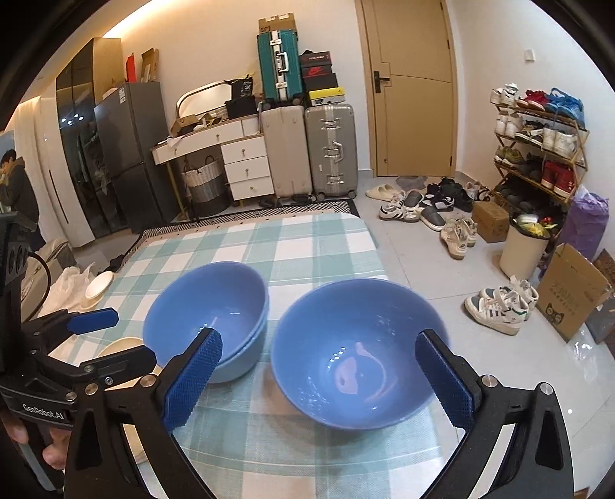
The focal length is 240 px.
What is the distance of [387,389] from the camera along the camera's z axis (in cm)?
25.8

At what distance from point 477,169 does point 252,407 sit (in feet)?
9.466

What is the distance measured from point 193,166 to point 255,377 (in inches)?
98.73

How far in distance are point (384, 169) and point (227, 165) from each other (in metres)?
1.743

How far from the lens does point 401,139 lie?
2.321 m

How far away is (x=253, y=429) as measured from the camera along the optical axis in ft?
0.809

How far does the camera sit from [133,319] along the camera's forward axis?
420 mm

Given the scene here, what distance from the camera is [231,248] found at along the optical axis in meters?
0.612

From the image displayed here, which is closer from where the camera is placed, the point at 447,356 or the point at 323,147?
the point at 447,356

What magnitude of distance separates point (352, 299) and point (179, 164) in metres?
2.712

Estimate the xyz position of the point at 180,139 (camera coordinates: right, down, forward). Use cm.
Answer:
(-129.5, -119.0, 170.6)

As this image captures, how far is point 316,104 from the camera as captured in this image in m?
1.715

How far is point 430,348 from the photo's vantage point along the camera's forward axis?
9.1cm

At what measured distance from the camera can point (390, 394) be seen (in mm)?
248

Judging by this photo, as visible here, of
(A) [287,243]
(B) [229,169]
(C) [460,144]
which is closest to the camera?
(A) [287,243]

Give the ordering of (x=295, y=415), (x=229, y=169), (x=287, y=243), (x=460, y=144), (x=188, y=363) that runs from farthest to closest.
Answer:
(x=460, y=144) → (x=229, y=169) → (x=287, y=243) → (x=295, y=415) → (x=188, y=363)

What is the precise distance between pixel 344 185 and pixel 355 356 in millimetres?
1949

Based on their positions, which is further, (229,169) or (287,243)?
(229,169)

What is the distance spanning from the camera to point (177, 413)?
0.060m

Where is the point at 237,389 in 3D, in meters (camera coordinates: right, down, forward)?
(-0.118, 0.182, 0.297)

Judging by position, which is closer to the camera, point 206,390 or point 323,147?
point 206,390

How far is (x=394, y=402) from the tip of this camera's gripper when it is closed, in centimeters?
18.4

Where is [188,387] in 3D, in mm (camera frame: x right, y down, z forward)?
(-50, 47, 72)

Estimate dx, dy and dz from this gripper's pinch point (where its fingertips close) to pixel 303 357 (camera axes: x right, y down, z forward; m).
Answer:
(-0.020, 0.080, 0.151)

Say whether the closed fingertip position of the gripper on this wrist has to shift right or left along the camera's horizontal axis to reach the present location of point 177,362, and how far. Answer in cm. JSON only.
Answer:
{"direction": "left", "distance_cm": 5.7}

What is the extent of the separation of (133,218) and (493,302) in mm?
3304

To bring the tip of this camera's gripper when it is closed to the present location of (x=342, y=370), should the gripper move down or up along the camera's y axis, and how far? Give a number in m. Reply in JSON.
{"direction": "down", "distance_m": 0.103}
